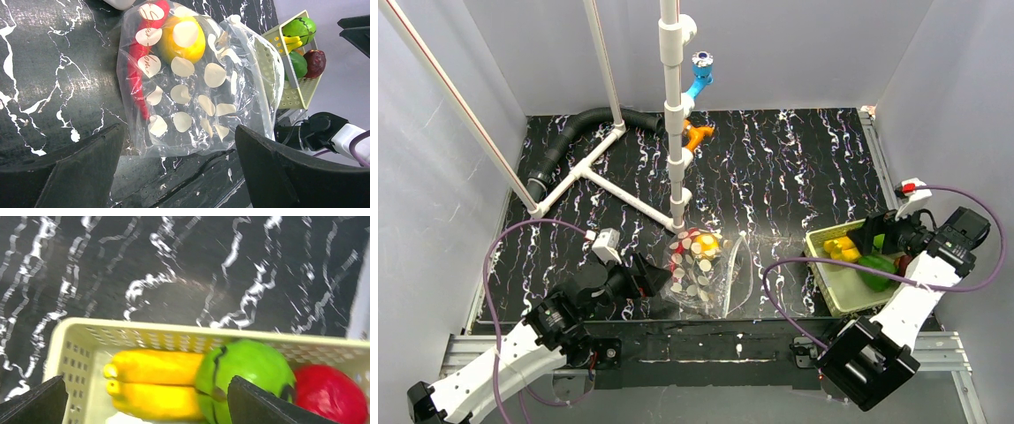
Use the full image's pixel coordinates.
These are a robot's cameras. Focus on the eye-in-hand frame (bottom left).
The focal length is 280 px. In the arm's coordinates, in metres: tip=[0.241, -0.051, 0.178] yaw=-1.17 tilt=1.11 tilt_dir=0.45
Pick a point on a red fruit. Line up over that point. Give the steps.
Red fruit: at (330, 394)
Spot straight below the gripper: (159, 394)
Error right in the image ~ 0.140 m
Error up in the image ~ -0.004 m
Image right, in the arm's axes = (cos(yaw), sin(yaw)) = (cos(-1.17), sin(-1.17)) = (0.390, -0.921)
Image up, in the arm's axes = (-sin(yaw), cos(yaw)) = (0.921, 0.390)
Move = error right * image right + error up * image up = 0.140 * (0.390, -0.921) + (-0.004) * (0.921, 0.390) = (0.051, -0.131) m
Target = tip + move = (0.241, -0.051) + (0.051, -0.131) = (0.292, -0.182) m
Distance to move = sqrt(0.051**2 + (-0.131)**2) = 0.141 m
Lined up already (within 0.02 m)? 0.141 >= 0.02, so no
